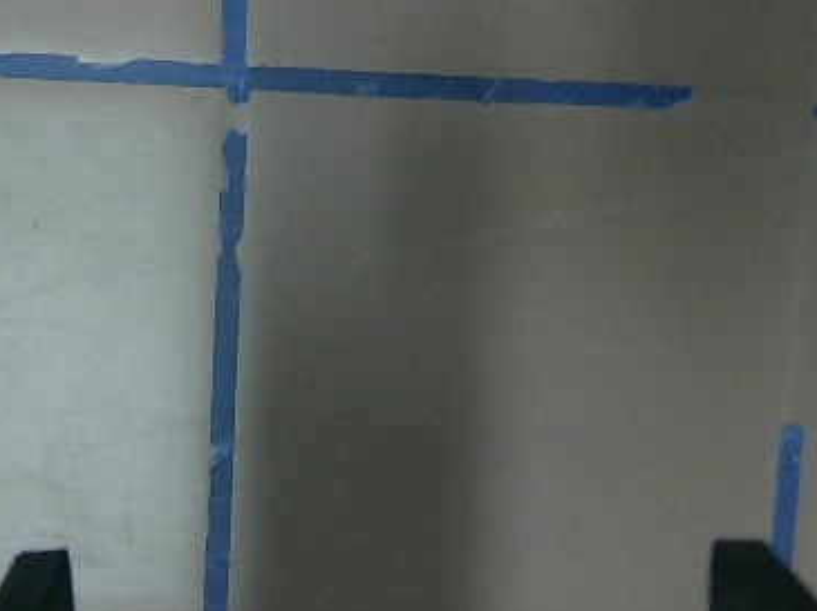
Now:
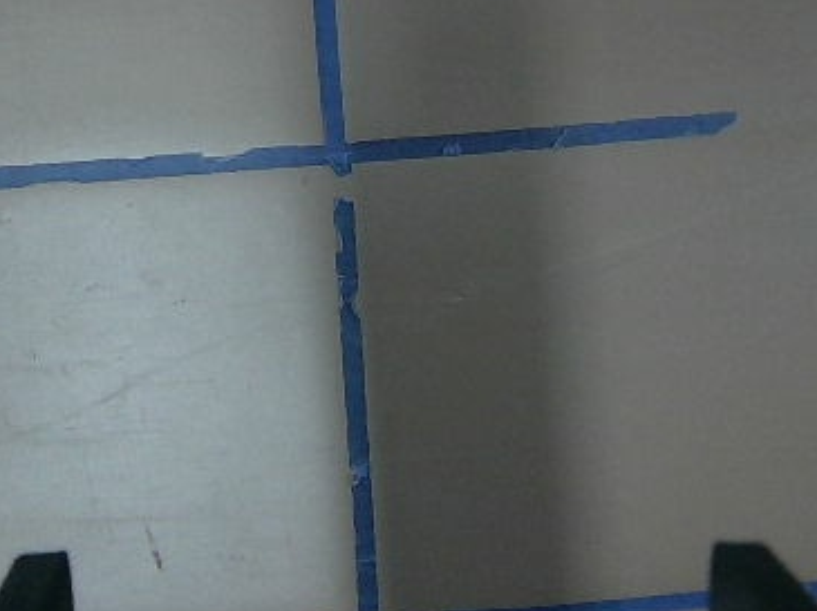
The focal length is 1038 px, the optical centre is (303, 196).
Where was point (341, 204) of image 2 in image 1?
[232, 136]
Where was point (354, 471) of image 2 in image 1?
[215, 449]
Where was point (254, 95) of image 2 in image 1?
out of view
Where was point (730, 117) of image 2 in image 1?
[685, 92]
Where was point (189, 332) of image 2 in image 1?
[38, 264]
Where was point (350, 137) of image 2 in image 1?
[251, 60]
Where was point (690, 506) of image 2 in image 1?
[595, 538]
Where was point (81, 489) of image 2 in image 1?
out of view
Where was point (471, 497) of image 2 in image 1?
[345, 498]
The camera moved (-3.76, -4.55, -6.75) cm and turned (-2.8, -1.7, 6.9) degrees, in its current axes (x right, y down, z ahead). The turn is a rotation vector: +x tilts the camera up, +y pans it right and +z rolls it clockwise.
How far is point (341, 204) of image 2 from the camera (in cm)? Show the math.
In image 1: (232, 136)
Lens distortion: small
With the camera's turn undone = (232, 136) rotated by (2.8, 1.7, -6.9) degrees = (253, 92)
Shift in y = 92 - 204 = -112 px
Pixels from centre = 92 - 196 = -104 px
Depth = (focal length * move down - pixels from centre * move ahead) / shift = (1038 * (-4.55) - (-104) * (-6.75)) / (-112) = (-4722.9 - 702) / (-112) = -5424.9 / (-112) = 48.4 cm
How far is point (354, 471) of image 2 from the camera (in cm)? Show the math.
In image 1: (215, 449)
Lens distortion: small
With the camera's turn undone = (215, 449) rotated by (2.8, 1.7, -6.9) degrees = (274, 402)
Shift in x = 274 - 354 = -80 px
Pixels from centre = 274 - 303 = -29 px
Depth = (focal length * move right - pixels from centre * move ahead) / shift = (1038 * (-3.76) - (-29) * (-6.75)) / (-80) = (-3902.88 - 195.75) / (-80) = -4098.63 / (-80) = 51.2 cm
